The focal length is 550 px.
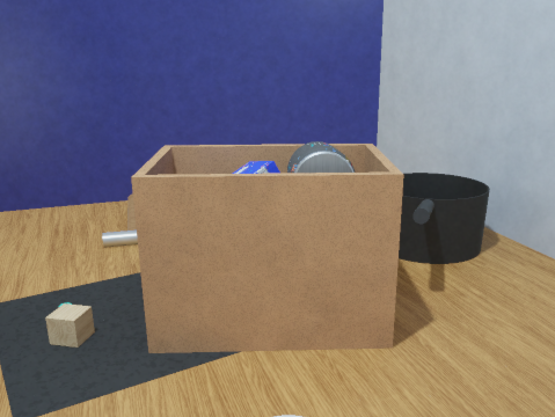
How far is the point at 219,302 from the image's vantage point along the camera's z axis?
65.1 centimetres

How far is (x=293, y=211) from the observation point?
0.62 meters

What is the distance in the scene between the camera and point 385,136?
4.853 feet

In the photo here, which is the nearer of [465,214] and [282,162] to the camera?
[282,162]

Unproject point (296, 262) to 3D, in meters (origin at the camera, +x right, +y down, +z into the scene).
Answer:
(0.022, 0.063, 0.638)

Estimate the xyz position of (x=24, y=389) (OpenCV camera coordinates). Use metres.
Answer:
(-0.277, 0.199, 0.601)

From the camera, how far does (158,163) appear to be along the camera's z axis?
692mm

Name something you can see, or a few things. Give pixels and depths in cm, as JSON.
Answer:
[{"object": "cube", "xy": [70, 326], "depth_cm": 67.6}, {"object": "pot", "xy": [446, 221], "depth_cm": 90.7}]

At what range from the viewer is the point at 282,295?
0.65m

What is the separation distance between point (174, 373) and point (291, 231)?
0.21 meters

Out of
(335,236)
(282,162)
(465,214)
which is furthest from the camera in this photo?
(465,214)

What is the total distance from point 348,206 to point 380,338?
0.18 metres

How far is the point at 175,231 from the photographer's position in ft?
2.05

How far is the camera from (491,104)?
1.07 metres

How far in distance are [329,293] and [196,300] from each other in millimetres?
158

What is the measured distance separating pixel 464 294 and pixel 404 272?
0.365ft

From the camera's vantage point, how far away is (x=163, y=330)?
661 mm
